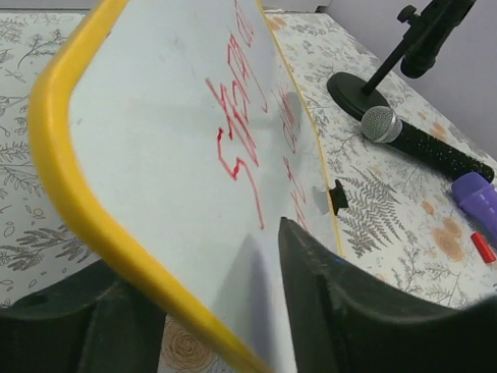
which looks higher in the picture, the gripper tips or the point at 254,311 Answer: the gripper tips
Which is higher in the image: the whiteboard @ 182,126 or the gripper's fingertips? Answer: the whiteboard @ 182,126
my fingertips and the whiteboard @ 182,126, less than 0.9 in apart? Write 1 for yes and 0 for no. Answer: 0
